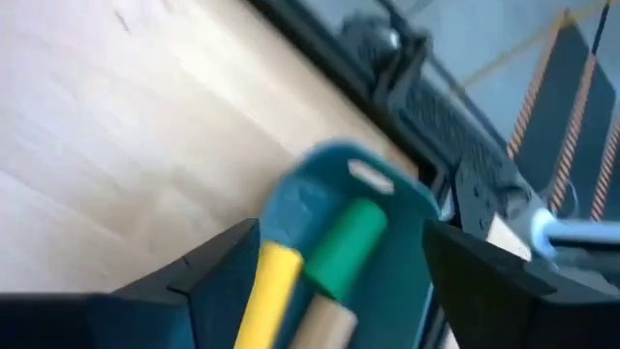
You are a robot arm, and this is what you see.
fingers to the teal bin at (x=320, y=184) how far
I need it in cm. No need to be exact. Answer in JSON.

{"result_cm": 10}

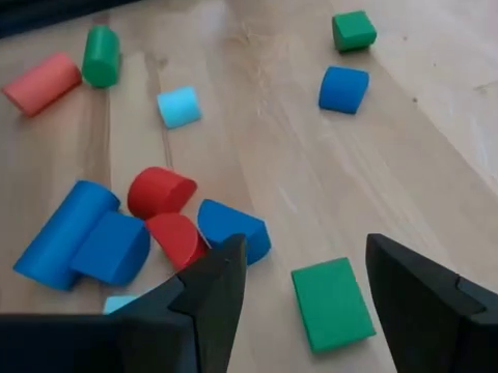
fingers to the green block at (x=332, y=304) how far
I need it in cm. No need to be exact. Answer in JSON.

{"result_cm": 6}

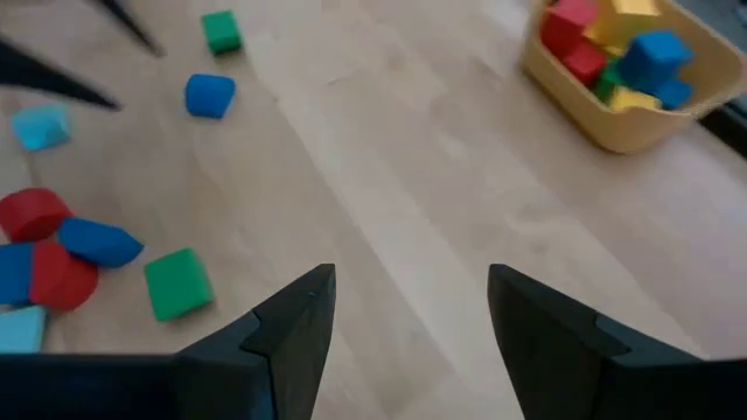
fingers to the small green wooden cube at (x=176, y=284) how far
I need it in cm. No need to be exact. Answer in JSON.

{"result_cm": 18}

